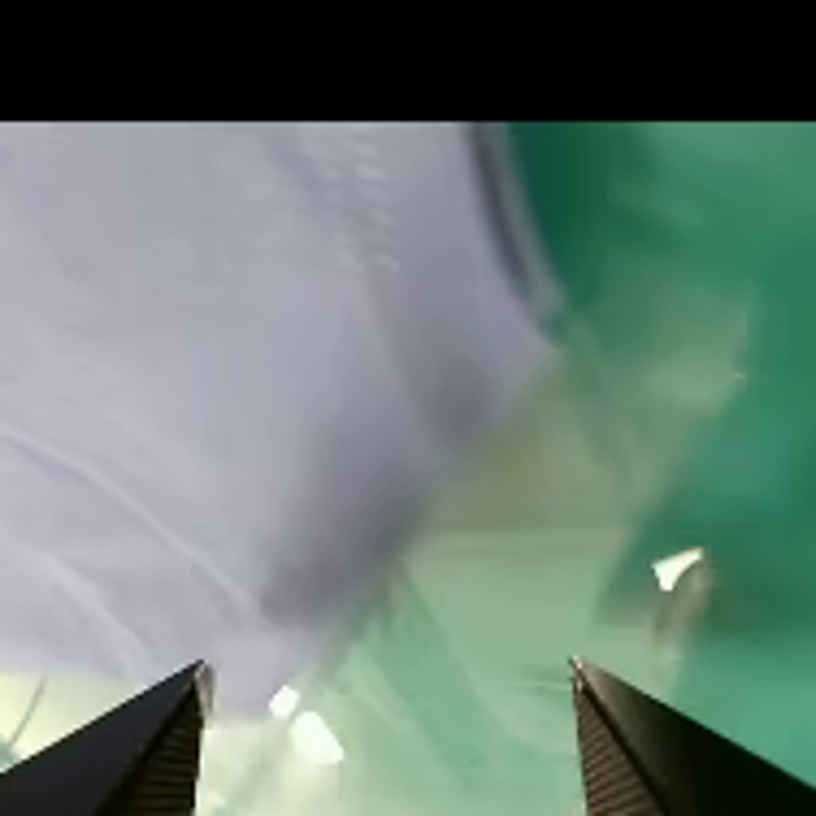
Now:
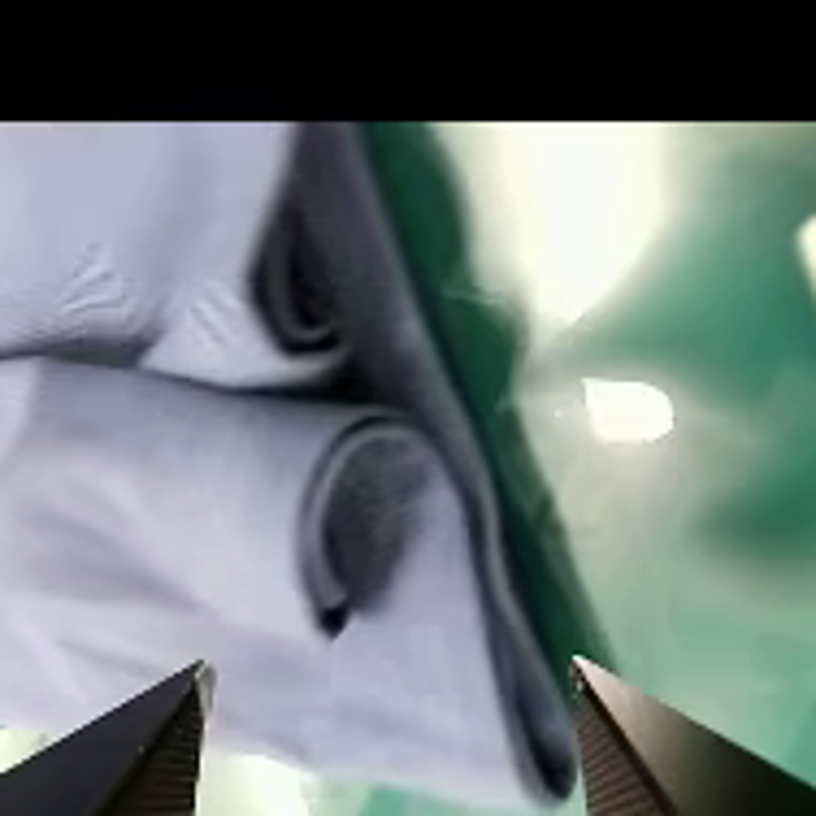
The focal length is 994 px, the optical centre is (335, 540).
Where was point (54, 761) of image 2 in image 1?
on the gripper
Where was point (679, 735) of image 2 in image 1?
on the gripper
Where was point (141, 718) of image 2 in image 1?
on the gripper
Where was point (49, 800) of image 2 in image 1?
on the gripper
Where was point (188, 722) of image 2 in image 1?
on the gripper
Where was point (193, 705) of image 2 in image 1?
on the gripper
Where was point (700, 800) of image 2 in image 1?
on the gripper
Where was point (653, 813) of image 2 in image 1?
on the gripper
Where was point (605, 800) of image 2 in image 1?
on the gripper
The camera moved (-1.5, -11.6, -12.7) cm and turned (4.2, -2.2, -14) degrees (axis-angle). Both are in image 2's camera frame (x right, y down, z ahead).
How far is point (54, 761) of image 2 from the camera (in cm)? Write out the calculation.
Match in image 1: it moves with the camera, so can't triangulate
Depth ≈ 12.7 cm
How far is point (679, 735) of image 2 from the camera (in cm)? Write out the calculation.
Match in image 1: it moves with the camera, so can't triangulate
Depth ≈ 13.1 cm
